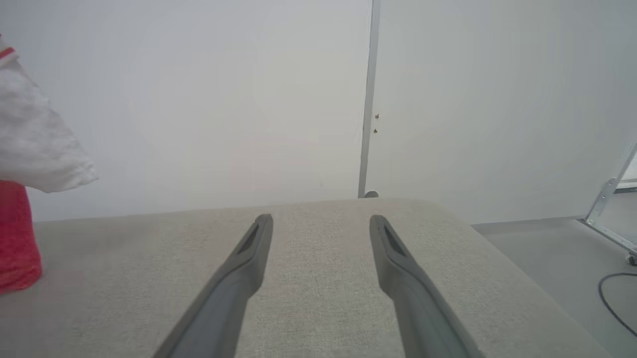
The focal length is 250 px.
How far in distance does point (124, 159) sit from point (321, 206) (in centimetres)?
44.8

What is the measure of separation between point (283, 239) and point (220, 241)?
90 mm

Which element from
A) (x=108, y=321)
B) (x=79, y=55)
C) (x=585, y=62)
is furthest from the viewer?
(x=585, y=62)

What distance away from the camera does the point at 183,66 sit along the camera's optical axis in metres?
0.486

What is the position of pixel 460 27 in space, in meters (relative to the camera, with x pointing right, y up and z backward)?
(0.336, 0.356, -0.572)

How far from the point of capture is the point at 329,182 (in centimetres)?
64.4

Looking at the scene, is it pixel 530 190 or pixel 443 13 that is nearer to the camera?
pixel 443 13

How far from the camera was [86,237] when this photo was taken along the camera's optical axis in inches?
14.39

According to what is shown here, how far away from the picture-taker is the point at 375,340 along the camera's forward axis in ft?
0.742

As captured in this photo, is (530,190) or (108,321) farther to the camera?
(530,190)

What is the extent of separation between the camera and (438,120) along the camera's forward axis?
65.5cm

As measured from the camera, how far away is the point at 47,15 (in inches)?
15.92

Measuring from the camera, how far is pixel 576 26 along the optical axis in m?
0.613

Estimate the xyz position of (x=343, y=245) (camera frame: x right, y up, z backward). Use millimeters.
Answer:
(36, -94, -347)

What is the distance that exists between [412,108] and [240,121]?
1.399 ft

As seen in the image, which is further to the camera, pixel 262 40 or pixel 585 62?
pixel 585 62

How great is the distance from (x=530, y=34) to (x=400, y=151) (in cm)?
43.9

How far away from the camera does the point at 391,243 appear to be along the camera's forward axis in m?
0.091

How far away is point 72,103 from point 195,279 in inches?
18.81

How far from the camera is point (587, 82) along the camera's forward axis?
0.681 metres

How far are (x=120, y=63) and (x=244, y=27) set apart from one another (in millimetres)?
248

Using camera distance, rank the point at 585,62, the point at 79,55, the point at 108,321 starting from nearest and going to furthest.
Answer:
the point at 108,321 → the point at 79,55 → the point at 585,62

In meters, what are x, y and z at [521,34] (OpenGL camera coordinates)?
(0.514, 0.365, -0.602)
